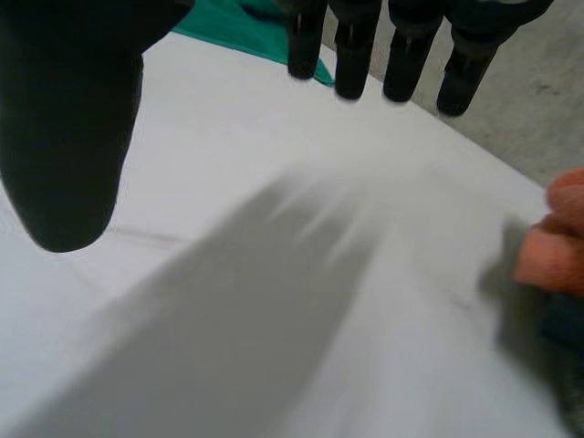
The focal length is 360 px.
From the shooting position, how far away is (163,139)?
0.837 feet

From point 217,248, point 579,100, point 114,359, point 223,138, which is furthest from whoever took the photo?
point 579,100

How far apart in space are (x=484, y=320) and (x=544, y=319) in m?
0.059

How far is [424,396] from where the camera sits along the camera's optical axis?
18.6 cm

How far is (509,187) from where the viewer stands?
1.550ft

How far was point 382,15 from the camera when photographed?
21.31 inches

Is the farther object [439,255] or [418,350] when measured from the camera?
[439,255]

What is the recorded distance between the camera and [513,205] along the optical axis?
0.425 meters

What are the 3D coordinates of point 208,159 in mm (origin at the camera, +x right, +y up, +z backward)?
(-58, 41, -258)

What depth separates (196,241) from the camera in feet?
0.657

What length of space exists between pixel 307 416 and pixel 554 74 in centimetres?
54.7

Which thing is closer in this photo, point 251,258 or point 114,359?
point 114,359

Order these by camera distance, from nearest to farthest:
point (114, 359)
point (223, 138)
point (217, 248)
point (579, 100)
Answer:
point (114, 359) < point (217, 248) < point (223, 138) < point (579, 100)

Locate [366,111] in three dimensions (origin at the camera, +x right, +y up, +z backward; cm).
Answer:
(9.8, 13.2, -45.5)

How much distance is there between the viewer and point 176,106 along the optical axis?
0.961 feet

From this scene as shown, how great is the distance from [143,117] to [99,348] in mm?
179

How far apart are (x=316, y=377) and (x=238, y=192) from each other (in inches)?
5.05

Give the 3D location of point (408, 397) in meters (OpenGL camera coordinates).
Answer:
(0.061, -0.093, -0.183)

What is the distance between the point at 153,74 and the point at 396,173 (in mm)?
247

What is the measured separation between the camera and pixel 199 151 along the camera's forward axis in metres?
0.261

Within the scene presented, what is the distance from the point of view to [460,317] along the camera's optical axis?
9.57 inches

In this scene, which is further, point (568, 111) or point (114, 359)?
point (568, 111)

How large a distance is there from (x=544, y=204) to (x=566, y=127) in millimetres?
119
